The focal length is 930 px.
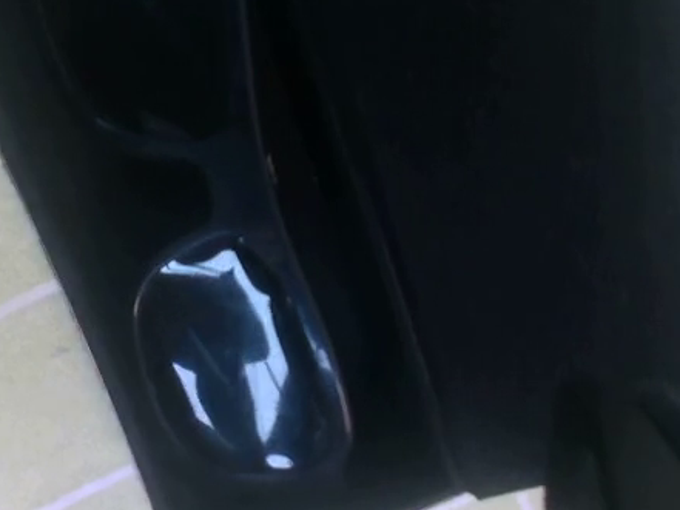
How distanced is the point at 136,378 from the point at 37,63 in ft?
0.242

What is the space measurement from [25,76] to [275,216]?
6.2cm

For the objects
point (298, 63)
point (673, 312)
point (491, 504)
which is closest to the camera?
point (298, 63)

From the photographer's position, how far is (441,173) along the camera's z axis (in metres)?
0.213

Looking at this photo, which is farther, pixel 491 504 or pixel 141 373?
pixel 491 504

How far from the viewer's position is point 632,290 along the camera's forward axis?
0.224 metres

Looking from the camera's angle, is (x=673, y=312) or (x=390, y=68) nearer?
(x=390, y=68)

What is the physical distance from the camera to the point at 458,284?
22.0cm

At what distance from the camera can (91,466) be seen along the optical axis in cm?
22.1

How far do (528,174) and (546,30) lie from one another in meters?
0.031

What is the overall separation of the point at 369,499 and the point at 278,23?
11.6 cm

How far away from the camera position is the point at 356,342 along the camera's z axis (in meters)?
0.222

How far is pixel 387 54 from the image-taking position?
0.205 meters

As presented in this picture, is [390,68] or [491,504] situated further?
[491,504]

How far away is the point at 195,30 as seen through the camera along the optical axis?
0.201m

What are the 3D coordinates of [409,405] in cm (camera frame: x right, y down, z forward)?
(1.7, 3.7, 22.8)

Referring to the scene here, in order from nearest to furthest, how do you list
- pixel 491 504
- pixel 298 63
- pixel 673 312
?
1. pixel 298 63
2. pixel 673 312
3. pixel 491 504

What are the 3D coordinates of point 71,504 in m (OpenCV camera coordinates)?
(-0.065, 0.060, 0.222)

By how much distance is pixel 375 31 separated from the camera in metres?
0.204

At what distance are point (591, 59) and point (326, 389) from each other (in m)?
0.095

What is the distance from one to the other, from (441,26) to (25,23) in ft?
0.289

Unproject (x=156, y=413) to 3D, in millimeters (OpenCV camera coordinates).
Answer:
(-43, 38, 218)

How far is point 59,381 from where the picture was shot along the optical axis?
0.215m
